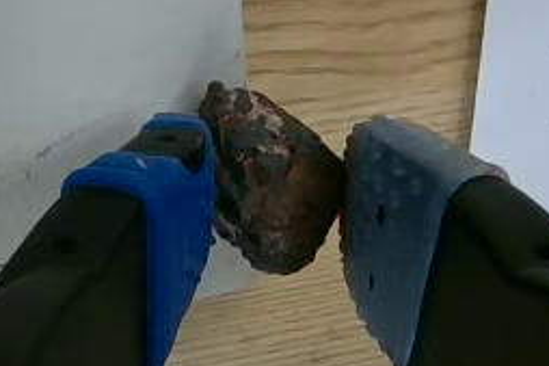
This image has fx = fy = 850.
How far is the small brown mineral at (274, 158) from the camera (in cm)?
13.8
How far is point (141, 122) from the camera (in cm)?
11.9
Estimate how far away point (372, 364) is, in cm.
17.0
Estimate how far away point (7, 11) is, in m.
0.107
